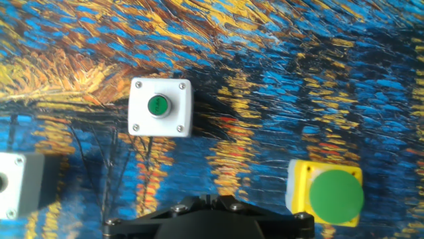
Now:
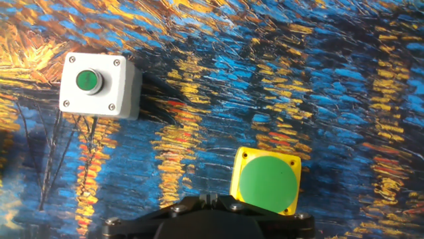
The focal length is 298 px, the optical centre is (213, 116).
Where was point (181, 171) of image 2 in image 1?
[237, 184]
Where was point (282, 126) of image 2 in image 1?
[331, 136]
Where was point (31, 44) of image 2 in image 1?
[80, 67]
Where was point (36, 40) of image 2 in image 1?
[85, 63]
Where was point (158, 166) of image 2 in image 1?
[215, 181]
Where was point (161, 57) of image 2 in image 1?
[211, 75]
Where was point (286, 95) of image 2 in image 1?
[333, 106]
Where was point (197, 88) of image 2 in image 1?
[247, 104]
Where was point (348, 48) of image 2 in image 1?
[388, 60]
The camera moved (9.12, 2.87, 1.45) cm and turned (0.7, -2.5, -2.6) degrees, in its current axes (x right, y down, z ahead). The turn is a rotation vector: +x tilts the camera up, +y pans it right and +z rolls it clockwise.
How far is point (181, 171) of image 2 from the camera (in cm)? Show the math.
Same point in image 1: (237, 184)
Lens distortion: small
With the camera's turn undone = (237, 184) rotated by (-0.7, 2.5, 2.6) degrees = (247, 189)
Parallax in x = 247 - 181 = 66 px
Pixels from centre = 247 - 213 = 34 px
Depth = (focal length · move right - pixels from centre · move ahead) / parallax = (298 · 9.12 - 34 · 1.45) / 66 = (2717.76 - 49.3) / 66 = 2668.46 / 66 = 40.4 cm
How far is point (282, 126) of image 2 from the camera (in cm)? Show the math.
Same point in image 1: (331, 136)
Lens distortion: small
With the camera's turn undone = (331, 136) rotated by (-0.7, 2.5, 2.6) degrees = (345, 146)
Parallax in x = 345 - 282 = 63 px
Pixels from centre = 345 - 213 = 132 px
Depth = (focal length · move right - pixels from centre · move ahead) / parallax = (298 · 9.12 - 132 · 1.45) / 63 = (2717.76 - 191.4) / 63 = 2526.36 / 63 = 40.1 cm
